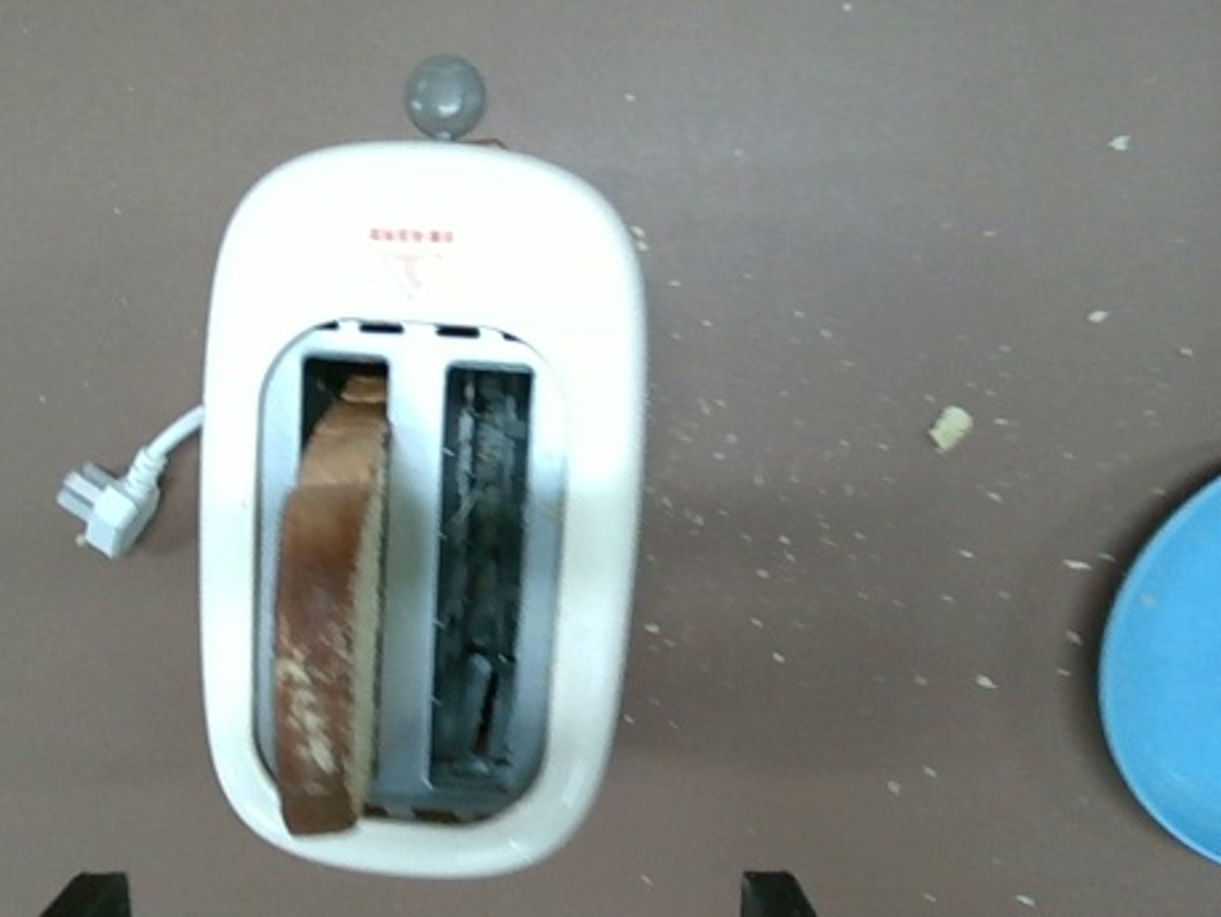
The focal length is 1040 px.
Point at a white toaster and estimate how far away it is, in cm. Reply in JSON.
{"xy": [422, 254], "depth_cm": 28.4}
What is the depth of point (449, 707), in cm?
33.2
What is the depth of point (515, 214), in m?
0.283
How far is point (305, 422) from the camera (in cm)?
30.3
